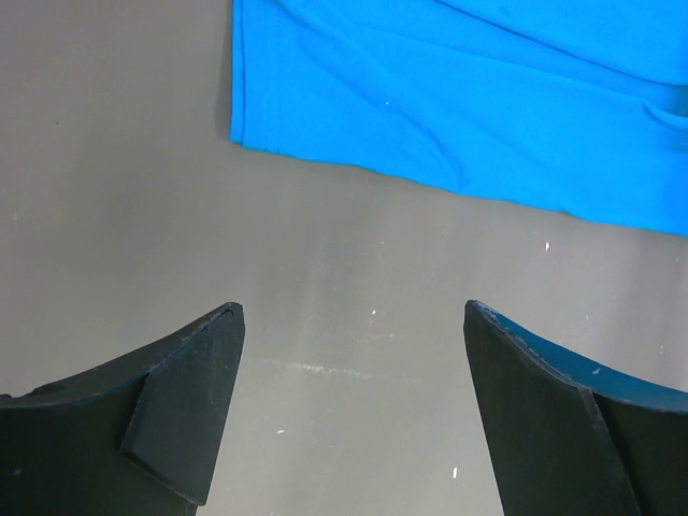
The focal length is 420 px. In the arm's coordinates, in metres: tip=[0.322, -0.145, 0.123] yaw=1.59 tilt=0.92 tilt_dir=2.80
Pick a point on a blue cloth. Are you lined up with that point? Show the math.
Blue cloth: at (550, 110)
Where the gripper would land if lowered straight down: (277, 286)
Error right in the picture ~ 0.201 m
Error up in the picture ~ 0.123 m
Picture right, in the arm's axes = (cos(yaw), sin(yaw)) = (cos(1.59), sin(1.59)) = (-0.019, 1.000)
Picture up, in the arm's axes = (-sin(yaw), cos(yaw)) = (-1.000, -0.019)
Move = error right * picture right + error up * picture up = 0.201 * (-0.019, 1.000) + 0.123 * (-1.000, -0.019) = (-0.127, 0.199) m
Goal = tip + move = (0.322, -0.145) + (-0.127, 0.199) = (0.195, 0.054) m
Length of the move = sqrt((-0.127)**2 + 0.199**2) = 0.236 m
Lined up (within 0.02 m)? 0.236 >= 0.02, so no
